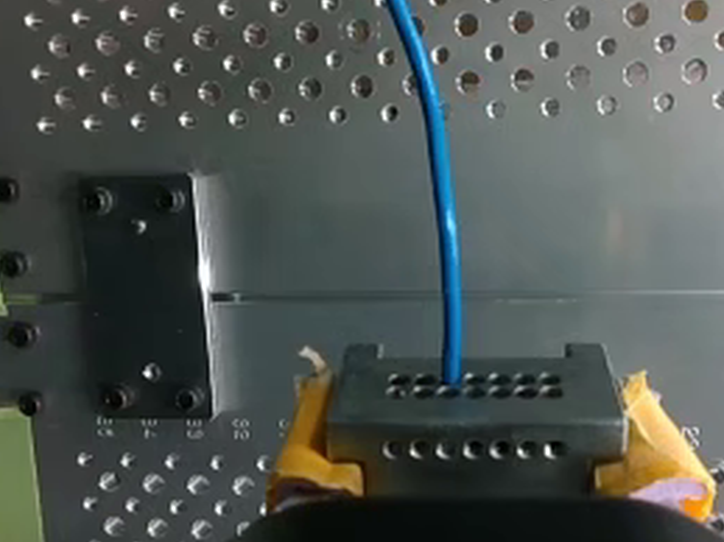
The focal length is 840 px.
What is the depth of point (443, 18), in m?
0.305
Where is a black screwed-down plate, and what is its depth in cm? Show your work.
Position in the image: (141, 294)
Edge pixels: (135, 177), (147, 417)
Apparent span = sqrt((147 - 135)**2 + (417 - 177)**2) = 240 px
Physical span ~ 9.8 cm
Distance = focal length * physical span / apparent span = 840 * 9.8 / 240 = 34.3 cm
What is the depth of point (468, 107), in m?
0.310
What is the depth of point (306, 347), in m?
0.337
